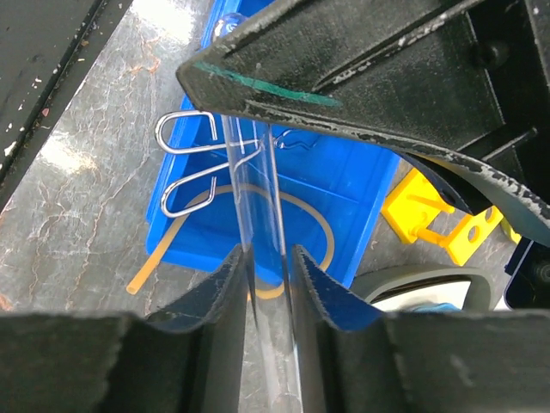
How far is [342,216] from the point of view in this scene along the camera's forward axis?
355 mm

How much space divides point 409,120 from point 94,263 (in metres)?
0.313

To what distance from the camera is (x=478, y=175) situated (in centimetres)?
9.2

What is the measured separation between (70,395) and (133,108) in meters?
0.307

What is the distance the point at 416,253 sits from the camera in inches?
18.99

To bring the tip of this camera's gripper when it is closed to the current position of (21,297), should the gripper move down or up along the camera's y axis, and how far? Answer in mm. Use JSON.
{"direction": "down", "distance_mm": 60}

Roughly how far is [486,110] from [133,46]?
28.6 centimetres

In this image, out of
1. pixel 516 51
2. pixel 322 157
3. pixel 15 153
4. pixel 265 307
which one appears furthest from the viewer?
pixel 322 157

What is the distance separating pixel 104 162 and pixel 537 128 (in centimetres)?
30.6

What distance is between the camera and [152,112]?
0.999ft

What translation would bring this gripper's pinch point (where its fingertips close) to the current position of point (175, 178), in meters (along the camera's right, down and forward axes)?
(-0.068, -0.041, 0.092)

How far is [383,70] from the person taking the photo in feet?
0.295

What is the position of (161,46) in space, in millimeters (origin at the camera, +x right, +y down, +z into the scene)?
(-98, -142, 295)

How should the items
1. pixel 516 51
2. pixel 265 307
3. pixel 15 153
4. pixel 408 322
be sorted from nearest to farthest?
pixel 408 322
pixel 516 51
pixel 265 307
pixel 15 153

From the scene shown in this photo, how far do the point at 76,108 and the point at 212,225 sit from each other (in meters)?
0.159

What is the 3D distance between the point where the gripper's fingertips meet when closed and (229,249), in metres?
0.165

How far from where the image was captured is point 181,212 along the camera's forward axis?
25.1cm

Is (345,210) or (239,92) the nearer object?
(239,92)

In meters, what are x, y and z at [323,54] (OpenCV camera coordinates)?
(0.013, -0.040, 0.088)

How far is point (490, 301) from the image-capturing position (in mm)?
476

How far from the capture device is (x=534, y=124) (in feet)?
0.288

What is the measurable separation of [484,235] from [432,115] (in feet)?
1.184

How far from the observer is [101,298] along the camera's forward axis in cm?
32.6

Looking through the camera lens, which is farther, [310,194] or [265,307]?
[310,194]

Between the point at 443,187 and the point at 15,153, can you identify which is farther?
the point at 15,153

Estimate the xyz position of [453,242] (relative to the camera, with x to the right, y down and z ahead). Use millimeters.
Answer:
(201, 39, 373)

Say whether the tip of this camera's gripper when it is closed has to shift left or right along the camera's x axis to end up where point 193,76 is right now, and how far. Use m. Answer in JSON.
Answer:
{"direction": "left", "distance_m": 0.019}
